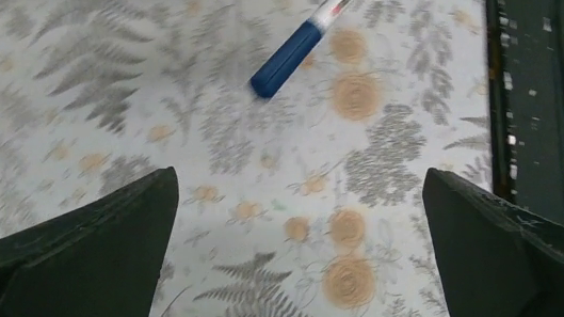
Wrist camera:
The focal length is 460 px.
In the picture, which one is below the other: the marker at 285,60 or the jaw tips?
the jaw tips

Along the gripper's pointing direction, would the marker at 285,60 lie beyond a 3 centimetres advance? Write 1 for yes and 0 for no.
1

